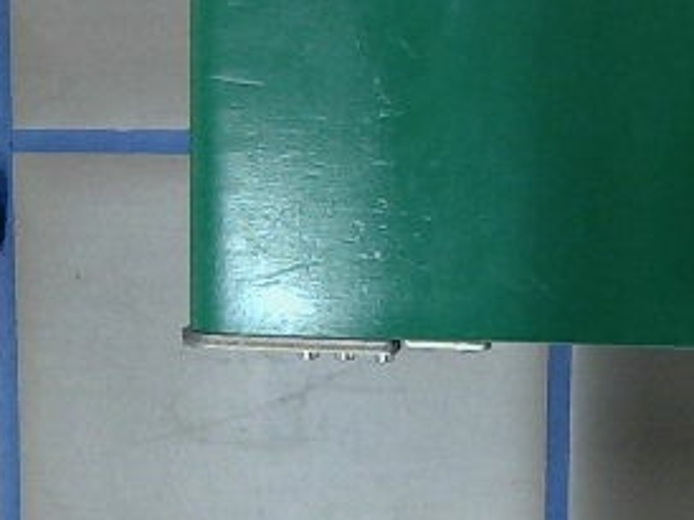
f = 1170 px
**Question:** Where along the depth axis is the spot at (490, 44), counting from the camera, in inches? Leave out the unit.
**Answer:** 16.5

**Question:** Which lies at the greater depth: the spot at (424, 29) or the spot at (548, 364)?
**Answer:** spot at (548, 364)

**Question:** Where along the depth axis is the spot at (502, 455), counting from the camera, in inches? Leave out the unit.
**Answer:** 19.8

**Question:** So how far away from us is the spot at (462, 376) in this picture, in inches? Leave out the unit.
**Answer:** 19.8

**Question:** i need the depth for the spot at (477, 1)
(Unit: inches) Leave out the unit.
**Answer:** 16.4

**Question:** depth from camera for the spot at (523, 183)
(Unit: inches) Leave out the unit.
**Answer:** 16.5

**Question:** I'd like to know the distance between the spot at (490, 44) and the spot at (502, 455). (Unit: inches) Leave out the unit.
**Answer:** 7.2

